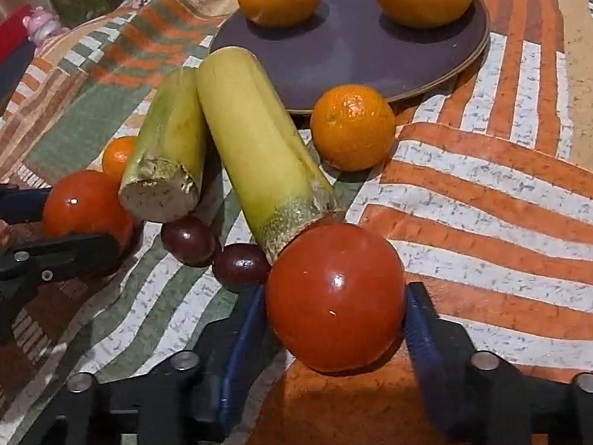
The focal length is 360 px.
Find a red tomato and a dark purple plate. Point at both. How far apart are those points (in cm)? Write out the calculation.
Red tomato: pixel (336, 296), depth ~ 9.4 cm
Dark purple plate: pixel (346, 41), depth ~ 23.0 cm
Gap in the image plane ~ 13.6 cm
Depth gap = 23.0 - 9.4 = 13.6 cm
Total distance = sqrt(gap in the image plane**2 + depth gap**2) = sqrt(13.6**2 + 13.6**2) = 19.2 cm
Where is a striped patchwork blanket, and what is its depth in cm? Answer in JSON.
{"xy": [571, 198], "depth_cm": 13.7}
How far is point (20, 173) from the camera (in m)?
0.208
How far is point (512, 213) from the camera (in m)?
0.138
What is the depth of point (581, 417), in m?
0.052
